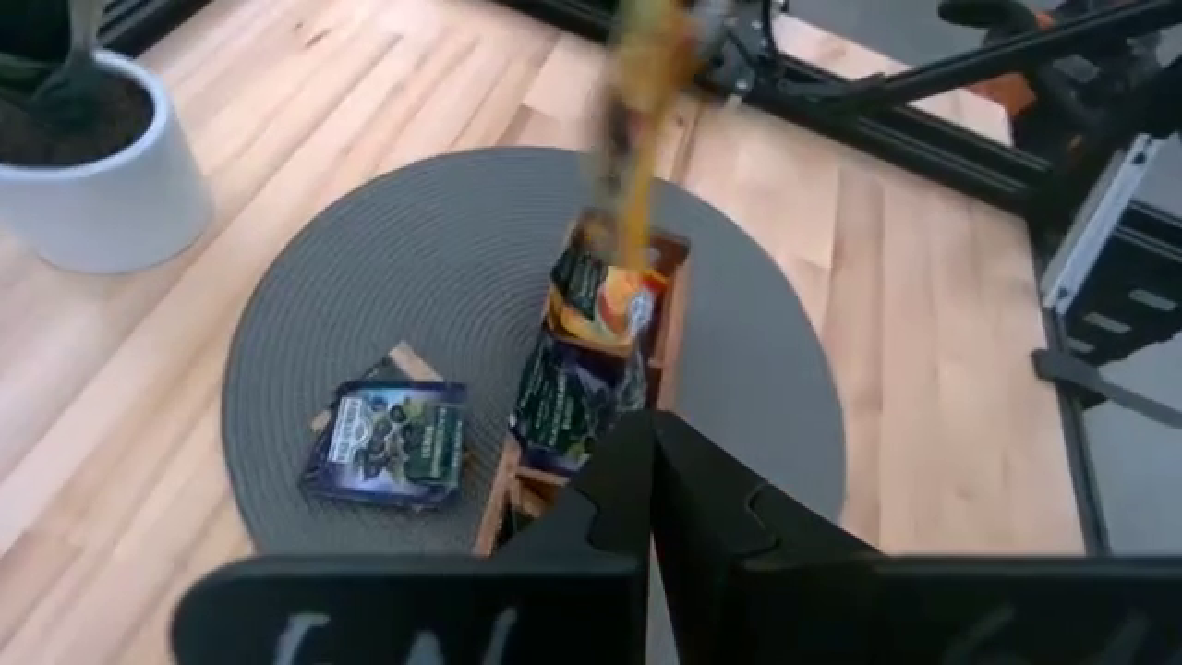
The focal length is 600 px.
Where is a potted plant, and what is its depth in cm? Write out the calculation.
Location: (104, 193)
Edges: (106, 52), (106, 272)
Size in the image = 272 - 52 = 220 px
Actual size ~ 11.6 cm
Depth = focal length * actual size / size in the image = 600 * 11.6 / 220 = 31.6 cm
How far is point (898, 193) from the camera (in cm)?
53.9
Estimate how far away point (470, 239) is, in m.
0.397
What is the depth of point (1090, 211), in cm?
49.7
